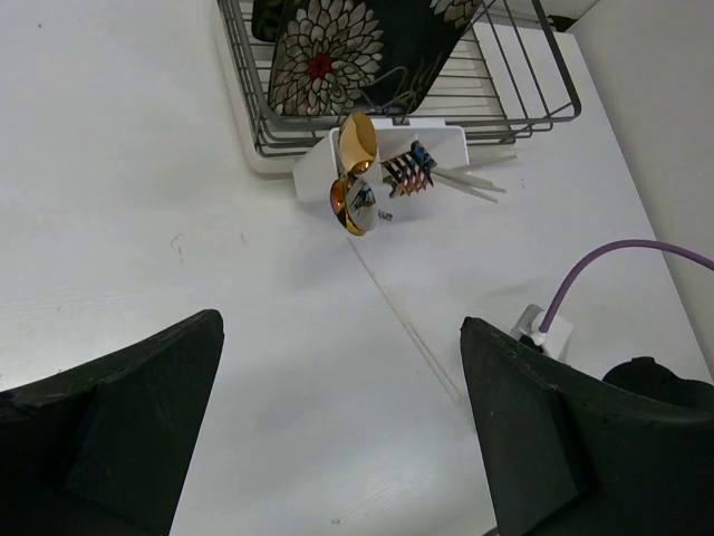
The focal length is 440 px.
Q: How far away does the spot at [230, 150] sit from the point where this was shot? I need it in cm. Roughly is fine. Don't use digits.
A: Forty-eight centimetres.
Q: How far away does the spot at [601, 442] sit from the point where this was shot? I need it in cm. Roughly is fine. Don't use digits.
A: Six centimetres.
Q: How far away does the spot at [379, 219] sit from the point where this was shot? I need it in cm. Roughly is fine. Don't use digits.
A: Fifty-four centimetres.
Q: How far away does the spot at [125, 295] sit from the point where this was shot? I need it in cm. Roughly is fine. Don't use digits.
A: Forty centimetres.
